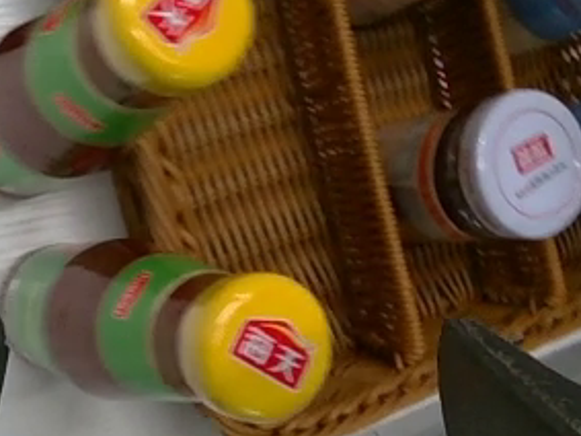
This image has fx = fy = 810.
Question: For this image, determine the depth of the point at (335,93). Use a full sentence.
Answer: The camera sees the point at (335,93) at a depth of 14.2 in.

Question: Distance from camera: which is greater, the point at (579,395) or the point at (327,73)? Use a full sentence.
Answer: Between the point at (579,395) and the point at (327,73), the more distant from the lens is the point at (327,73).

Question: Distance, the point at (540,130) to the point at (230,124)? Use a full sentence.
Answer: The distance of the point at (540,130) from the point at (230,124) is about 5.4 in.

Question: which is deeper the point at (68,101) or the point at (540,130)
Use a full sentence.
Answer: Measured from the camera, the farther of the point at (68,101) and the point at (540,130) is the point at (540,130).

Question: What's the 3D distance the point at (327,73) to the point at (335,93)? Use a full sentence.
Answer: The point at (327,73) and the point at (335,93) are 0.4 in apart.

